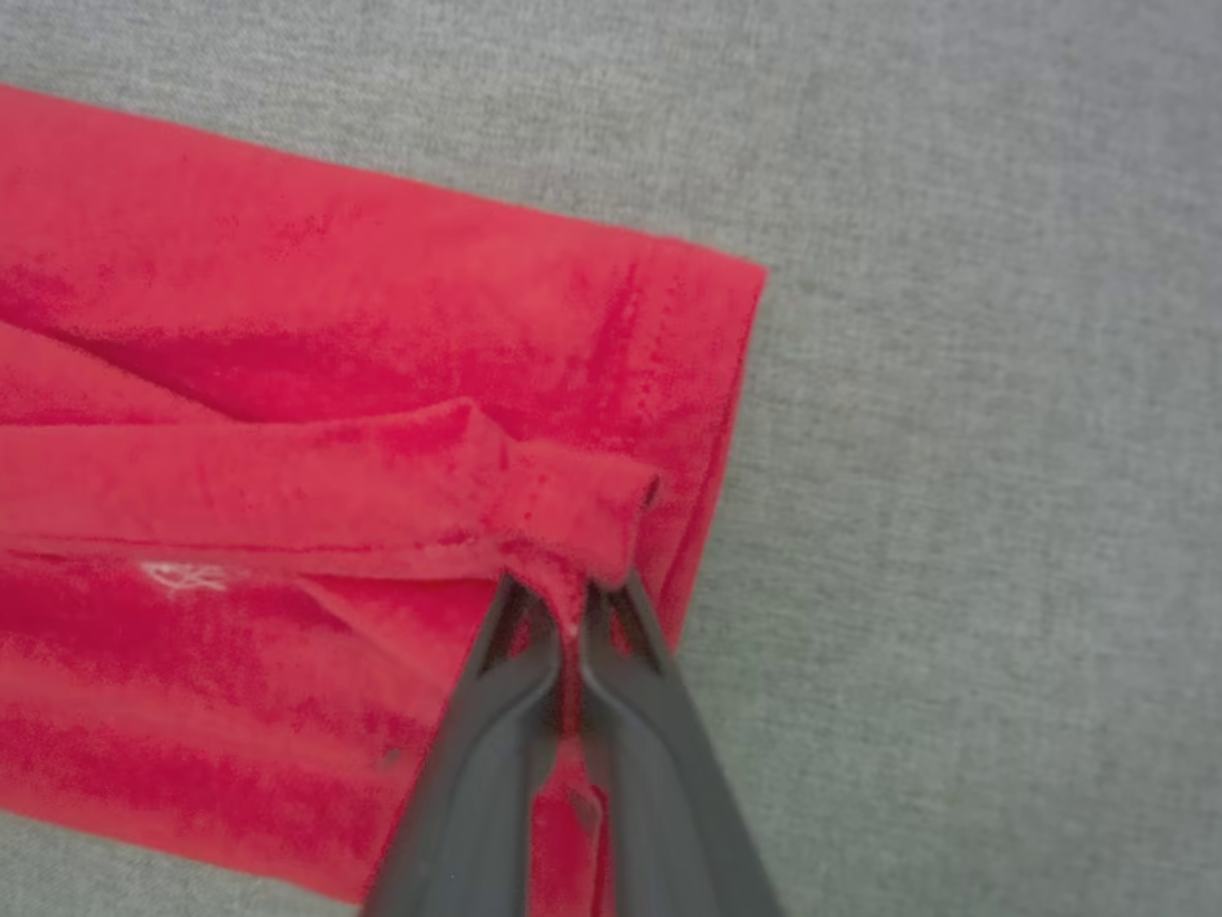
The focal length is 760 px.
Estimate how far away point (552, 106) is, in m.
0.138
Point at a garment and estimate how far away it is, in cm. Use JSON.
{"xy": [96, 410], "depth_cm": 12.8}
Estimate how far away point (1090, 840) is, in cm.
13.3
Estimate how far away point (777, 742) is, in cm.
13.4
